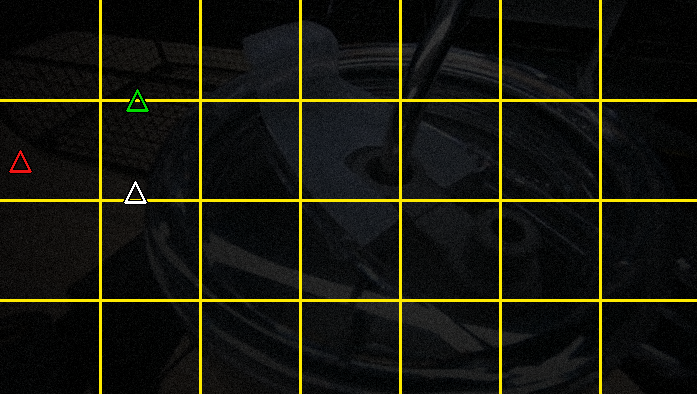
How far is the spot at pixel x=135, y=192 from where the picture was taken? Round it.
30cm
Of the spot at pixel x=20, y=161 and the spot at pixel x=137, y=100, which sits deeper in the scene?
the spot at pixel x=137, y=100
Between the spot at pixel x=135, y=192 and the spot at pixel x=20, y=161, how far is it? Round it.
14cm
